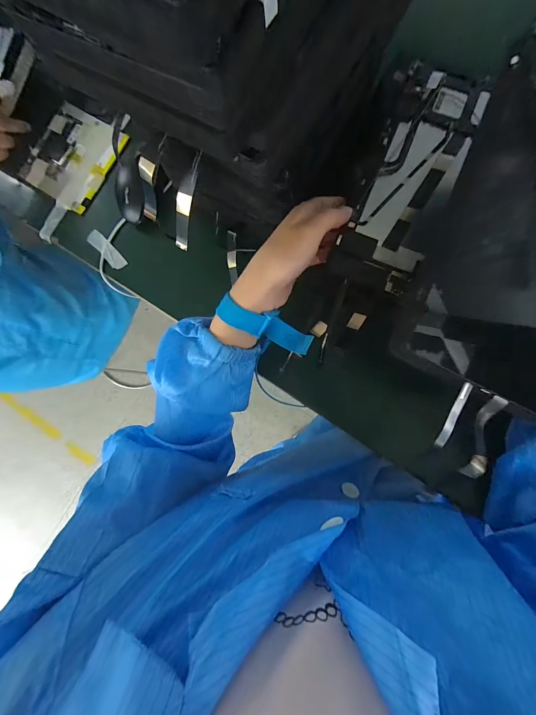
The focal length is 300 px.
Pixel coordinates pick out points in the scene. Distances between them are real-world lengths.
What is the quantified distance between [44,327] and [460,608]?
0.712 meters

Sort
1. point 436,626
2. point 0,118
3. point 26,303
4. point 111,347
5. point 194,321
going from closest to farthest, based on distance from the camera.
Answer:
1. point 436,626
2. point 194,321
3. point 0,118
4. point 26,303
5. point 111,347

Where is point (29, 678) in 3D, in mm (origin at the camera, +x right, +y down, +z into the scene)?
(-118, 158, 147)

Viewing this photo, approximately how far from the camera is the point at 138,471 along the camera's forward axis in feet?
0.808

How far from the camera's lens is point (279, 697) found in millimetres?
130

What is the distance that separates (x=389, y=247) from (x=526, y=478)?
24.8cm

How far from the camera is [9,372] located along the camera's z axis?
57.5 centimetres

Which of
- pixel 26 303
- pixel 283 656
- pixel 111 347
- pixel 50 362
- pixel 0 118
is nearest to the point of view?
pixel 283 656

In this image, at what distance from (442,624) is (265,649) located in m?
0.106

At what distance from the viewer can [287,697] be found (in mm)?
130

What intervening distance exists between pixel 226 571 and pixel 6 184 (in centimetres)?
55.8

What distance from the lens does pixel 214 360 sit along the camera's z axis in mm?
259

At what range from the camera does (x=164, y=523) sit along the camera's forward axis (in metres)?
0.232

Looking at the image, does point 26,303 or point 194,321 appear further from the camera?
point 26,303

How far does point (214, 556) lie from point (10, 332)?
1.854 feet

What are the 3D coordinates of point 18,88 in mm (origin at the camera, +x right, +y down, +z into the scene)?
(-340, -367, 408)

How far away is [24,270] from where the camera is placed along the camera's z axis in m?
0.581

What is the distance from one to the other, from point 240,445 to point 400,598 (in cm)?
94.0

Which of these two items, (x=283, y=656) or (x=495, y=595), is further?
(x=495, y=595)

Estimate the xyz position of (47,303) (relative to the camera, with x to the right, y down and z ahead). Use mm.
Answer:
(-428, -105, 581)

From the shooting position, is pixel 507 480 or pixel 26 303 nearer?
pixel 507 480

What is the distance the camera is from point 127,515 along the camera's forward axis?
0.745ft

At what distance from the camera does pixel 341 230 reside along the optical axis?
0.916ft
